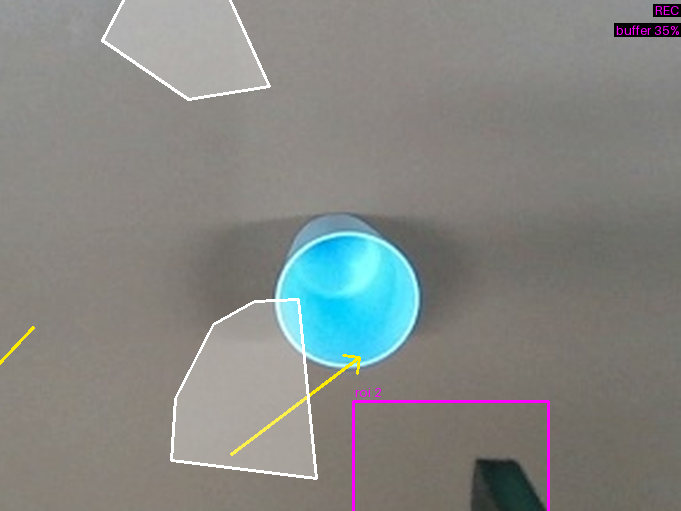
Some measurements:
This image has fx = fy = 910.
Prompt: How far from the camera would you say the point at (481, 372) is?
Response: Roughly 23.8 inches

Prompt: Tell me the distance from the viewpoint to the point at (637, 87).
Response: Roughly 22.0 inches

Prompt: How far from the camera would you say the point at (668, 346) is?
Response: Roughly 24.0 inches

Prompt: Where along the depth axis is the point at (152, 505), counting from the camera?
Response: Roughly 24.2 inches

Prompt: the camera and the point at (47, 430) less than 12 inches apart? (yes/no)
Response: No

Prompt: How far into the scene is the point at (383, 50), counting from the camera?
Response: Roughly 21.3 inches

